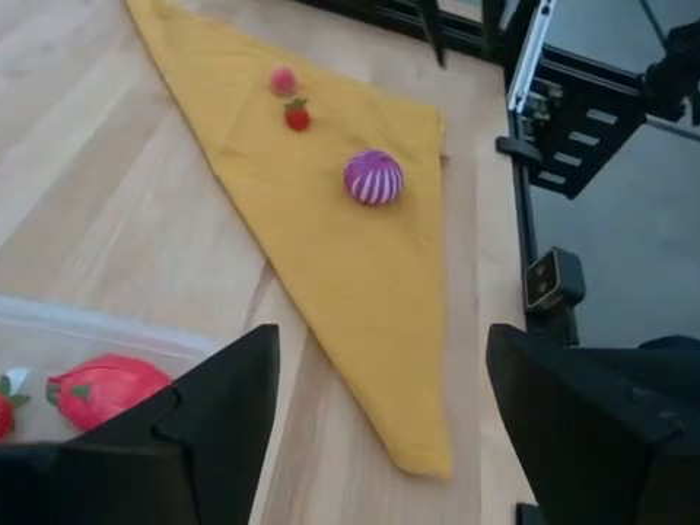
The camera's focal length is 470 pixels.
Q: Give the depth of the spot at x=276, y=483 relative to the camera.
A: 28.9 cm
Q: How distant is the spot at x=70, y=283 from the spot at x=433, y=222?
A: 31.0 cm
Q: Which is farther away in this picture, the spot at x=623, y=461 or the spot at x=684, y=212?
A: The spot at x=684, y=212
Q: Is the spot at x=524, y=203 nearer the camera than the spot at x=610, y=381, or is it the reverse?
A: The spot at x=610, y=381
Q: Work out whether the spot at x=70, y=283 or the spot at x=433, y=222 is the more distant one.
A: The spot at x=433, y=222
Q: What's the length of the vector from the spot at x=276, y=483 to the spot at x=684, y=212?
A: 240.2 cm
